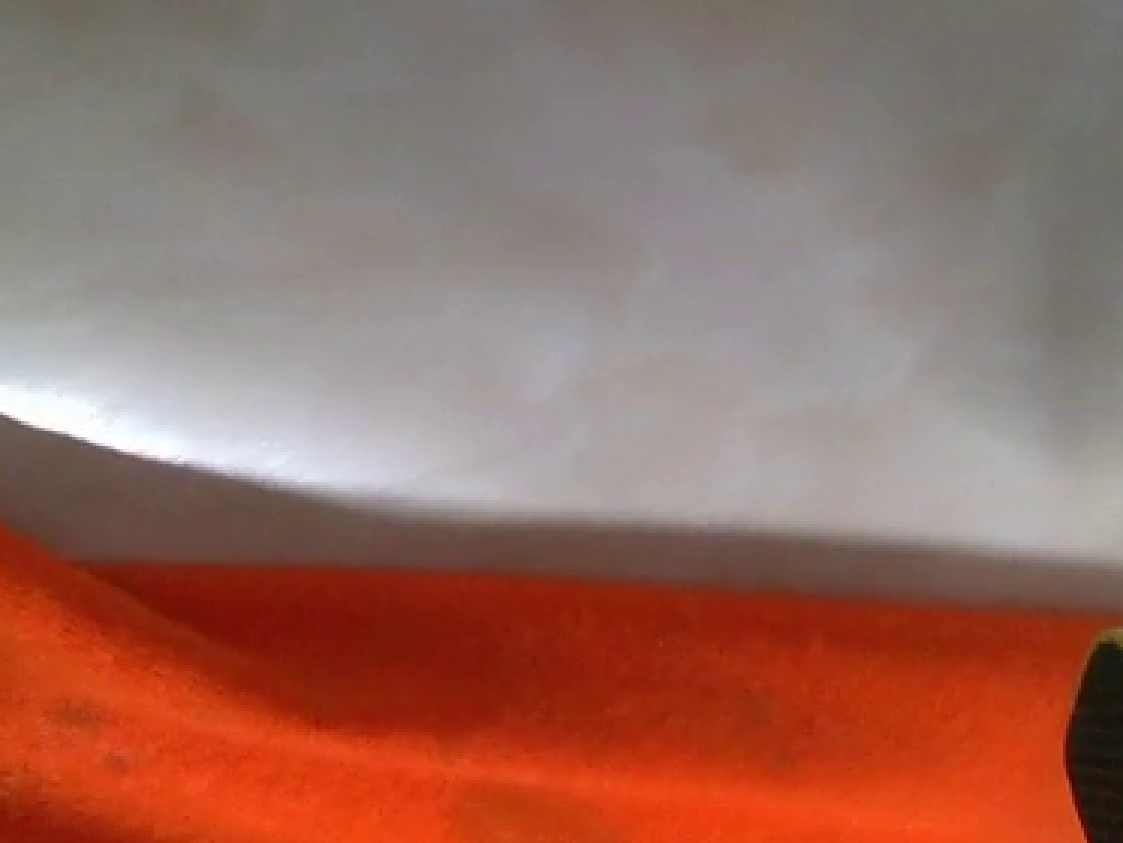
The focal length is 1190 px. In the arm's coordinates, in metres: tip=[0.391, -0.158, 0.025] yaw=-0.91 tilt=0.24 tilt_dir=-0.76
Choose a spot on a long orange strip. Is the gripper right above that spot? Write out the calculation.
Long orange strip: pixel (218, 763)
Going straight down, the gripper lands at: (479, 602)
Gap right in the image ≈ -0.024 m
Gap up in the image ≈ -0.011 m
Image right, in the arm's axes = (cos(yaw), sin(yaw)) = (cos(-0.91), sin(-0.91)) = (0.614, -0.790)
Image up, in the arm's axes = (-sin(yaw), cos(yaw)) = (0.790, 0.614)
Move = gap right · image right + gap up · image up = -0.024 · (0.614, -0.790) + (-0.011) · (0.790, 0.614) = (-0.023, 0.012) m
New position = tip + move = (0.391, -0.158) + (-0.023, 0.012) = (0.368, -0.146) m
Distance to move = √((-0.023)² + 0.012²) = 0.026 m
Lined up (within 0.02 m)? 0.026 ≥ 0.02, so no
